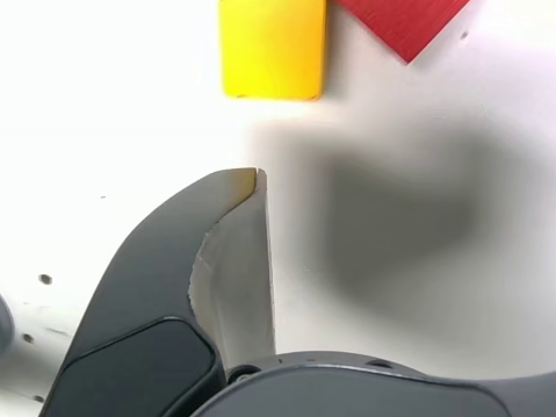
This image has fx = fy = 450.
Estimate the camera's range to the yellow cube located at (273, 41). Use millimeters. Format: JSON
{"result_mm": 173}
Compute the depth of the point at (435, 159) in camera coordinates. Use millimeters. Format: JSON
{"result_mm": 225}
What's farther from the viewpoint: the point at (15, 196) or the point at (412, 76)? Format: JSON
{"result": "point at (15, 196)"}
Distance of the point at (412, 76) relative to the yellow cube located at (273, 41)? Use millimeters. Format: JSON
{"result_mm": 73}
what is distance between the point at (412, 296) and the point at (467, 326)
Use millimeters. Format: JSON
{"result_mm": 38}
